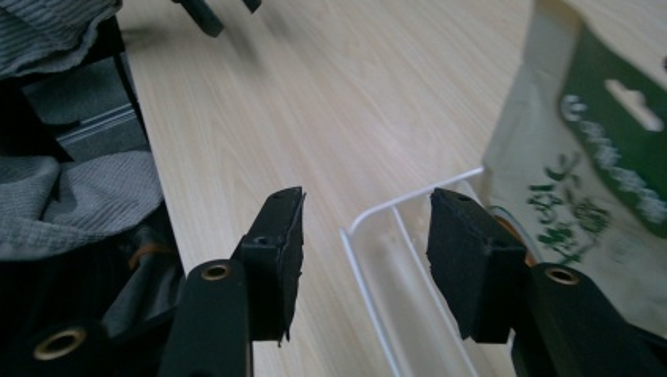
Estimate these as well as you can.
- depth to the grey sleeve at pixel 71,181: 44.1 cm
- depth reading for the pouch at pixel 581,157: 15.2 cm
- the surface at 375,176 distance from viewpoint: 31.3 cm
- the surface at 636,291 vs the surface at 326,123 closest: the surface at 636,291
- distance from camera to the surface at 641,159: 12.6 cm
